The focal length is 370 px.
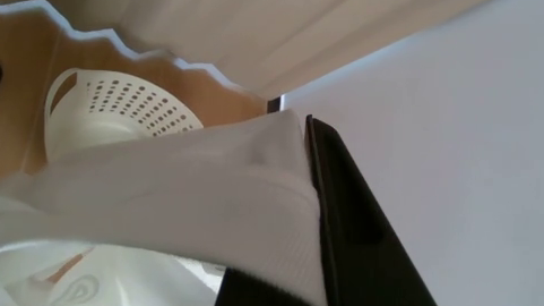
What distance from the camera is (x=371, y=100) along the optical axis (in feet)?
3.807

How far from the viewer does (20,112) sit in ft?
3.575

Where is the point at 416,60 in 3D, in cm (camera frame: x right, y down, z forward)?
(41.8, -26.5, 105.3)

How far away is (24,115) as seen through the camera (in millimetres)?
1094

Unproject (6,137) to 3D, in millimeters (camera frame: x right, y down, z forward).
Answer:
(-760, -44, 1057)

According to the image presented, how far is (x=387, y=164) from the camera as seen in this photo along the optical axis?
1.069 metres

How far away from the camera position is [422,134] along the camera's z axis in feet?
3.263

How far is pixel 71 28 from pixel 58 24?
0.134 ft

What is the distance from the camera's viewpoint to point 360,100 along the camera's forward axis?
3.942 ft

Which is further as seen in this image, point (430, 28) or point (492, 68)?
point (430, 28)

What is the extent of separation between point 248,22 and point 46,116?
613mm

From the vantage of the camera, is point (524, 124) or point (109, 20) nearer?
point (524, 124)

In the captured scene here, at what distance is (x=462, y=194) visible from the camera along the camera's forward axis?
878 mm

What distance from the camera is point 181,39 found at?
1249 mm

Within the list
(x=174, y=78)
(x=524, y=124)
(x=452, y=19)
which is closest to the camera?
(x=524, y=124)

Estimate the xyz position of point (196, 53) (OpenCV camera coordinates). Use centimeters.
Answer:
(-27.1, -35.8, 133.5)

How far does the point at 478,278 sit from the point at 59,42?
1.364m

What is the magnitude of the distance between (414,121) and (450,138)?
12.0 centimetres

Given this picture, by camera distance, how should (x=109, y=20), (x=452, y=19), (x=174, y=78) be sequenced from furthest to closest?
(x=174, y=78)
(x=109, y=20)
(x=452, y=19)

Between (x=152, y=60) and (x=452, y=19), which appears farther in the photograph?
(x=152, y=60)

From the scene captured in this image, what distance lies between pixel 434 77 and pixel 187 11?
0.734 m

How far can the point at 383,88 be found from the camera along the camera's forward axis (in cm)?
113.1

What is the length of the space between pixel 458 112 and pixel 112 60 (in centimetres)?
110.9
